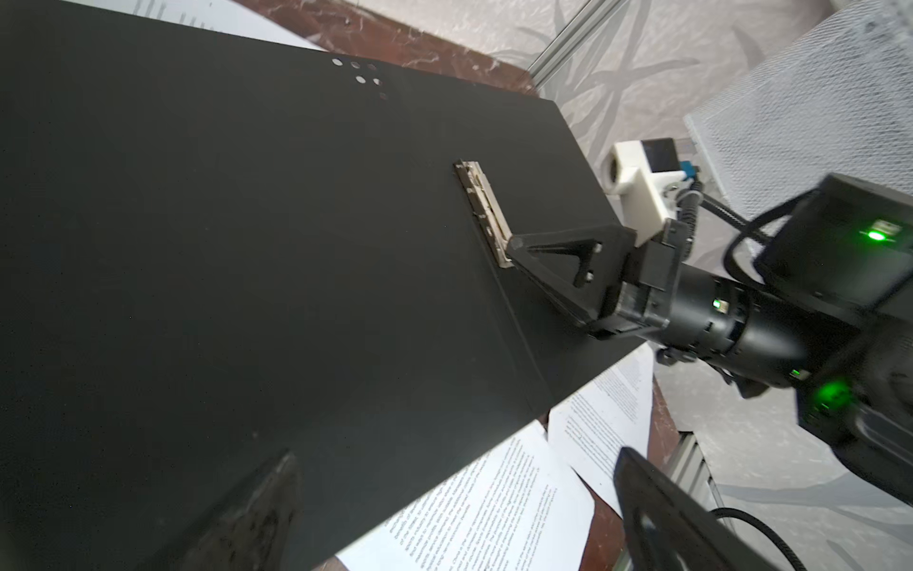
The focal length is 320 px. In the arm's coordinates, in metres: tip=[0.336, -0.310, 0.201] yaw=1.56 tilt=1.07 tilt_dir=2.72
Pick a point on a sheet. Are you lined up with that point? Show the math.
Sheet: pixel (509, 516)
Where the gripper would land if it went straight down: (327, 464)
Gap right in the image ~ 0.201 m
Gap up in the image ~ -0.046 m
Image right, in the arm's axes = (cos(yaw), sin(yaw)) = (cos(1.56), sin(1.56)) = (0.011, 1.000)
Image up, in the arm's axes = (-sin(yaw), cos(yaw)) = (-1.000, 0.011)
Move = gap right * image right + gap up * image up = 0.201 * (0.011, 1.000) + (-0.046) * (-1.000, 0.011) = (0.048, 0.200) m
New position = tip + move = (0.336, -0.310) + (0.048, 0.200) = (0.384, -0.110) m
Distance to move = sqrt(0.048**2 + 0.200**2) = 0.206 m
Lined up (within 0.02 m)? 0.206 >= 0.02, so no
